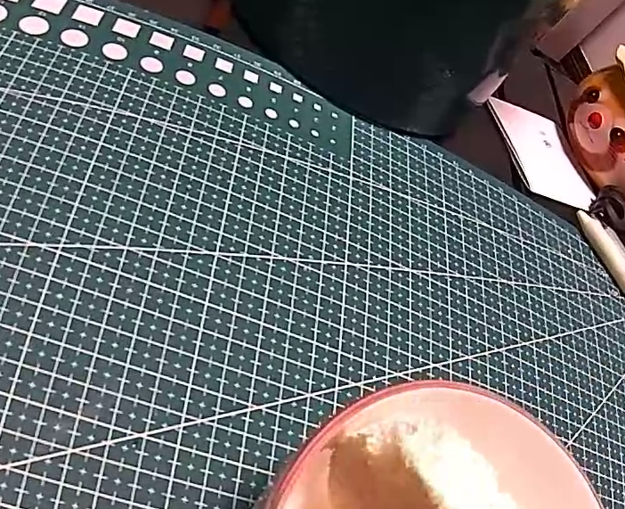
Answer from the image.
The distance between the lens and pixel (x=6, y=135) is 20.7 cm.
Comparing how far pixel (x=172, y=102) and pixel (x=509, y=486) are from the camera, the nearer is pixel (x=509, y=486).
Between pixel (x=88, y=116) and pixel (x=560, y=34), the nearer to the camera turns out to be pixel (x=88, y=116).
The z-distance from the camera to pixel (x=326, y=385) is 21.5 cm.
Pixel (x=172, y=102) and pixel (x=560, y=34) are 175.6 cm apart.
